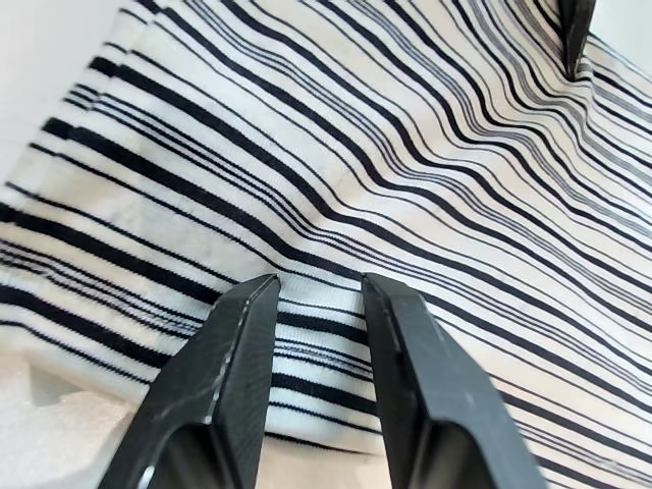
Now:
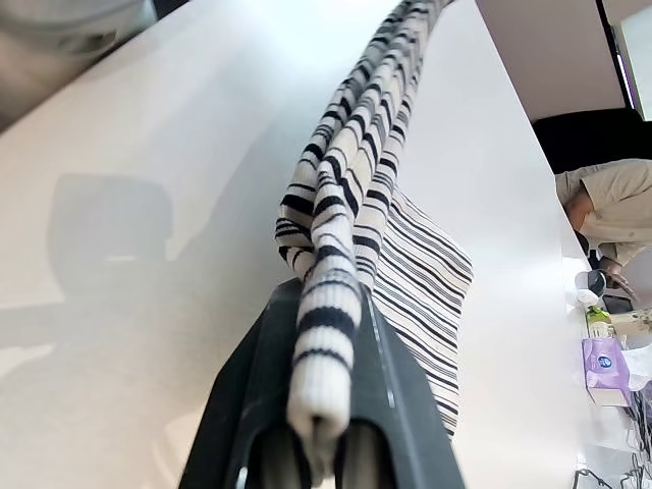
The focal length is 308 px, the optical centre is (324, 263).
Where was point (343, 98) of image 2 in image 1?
moved
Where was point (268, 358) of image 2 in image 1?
on the gripper
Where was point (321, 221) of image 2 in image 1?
moved
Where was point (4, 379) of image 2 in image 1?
out of view
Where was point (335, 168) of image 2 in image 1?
moved
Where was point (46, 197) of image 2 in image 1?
out of view
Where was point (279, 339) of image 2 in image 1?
on the gripper
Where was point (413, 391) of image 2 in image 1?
on the gripper
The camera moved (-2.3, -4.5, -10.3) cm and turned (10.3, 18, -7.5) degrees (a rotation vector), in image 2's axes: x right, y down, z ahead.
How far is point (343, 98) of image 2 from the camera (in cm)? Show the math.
Same point in image 1: it moved, so can't triangulate
Depth by eye ≈ 10.8 cm
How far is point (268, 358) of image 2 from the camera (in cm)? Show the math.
Same point in image 1: it moves with the camera, so can't triangulate
Depth by eye ≈ 6.4 cm
